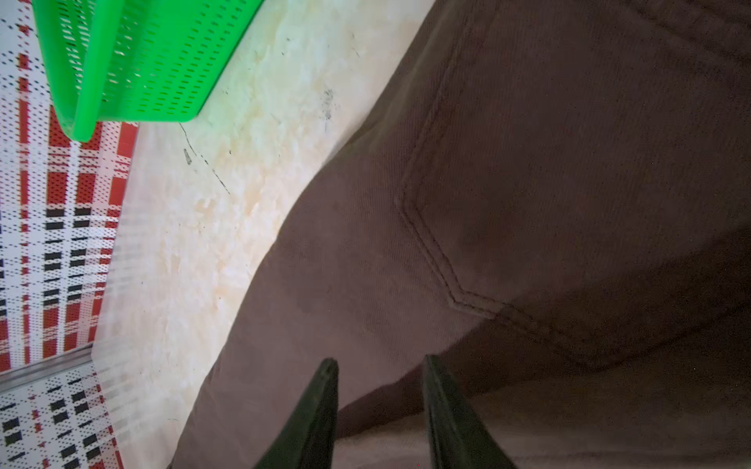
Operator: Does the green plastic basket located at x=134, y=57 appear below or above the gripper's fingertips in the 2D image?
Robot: above
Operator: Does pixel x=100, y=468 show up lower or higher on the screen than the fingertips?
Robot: lower
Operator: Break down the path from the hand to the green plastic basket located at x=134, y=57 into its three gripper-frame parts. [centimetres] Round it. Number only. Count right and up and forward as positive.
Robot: [-19, +11, +18]
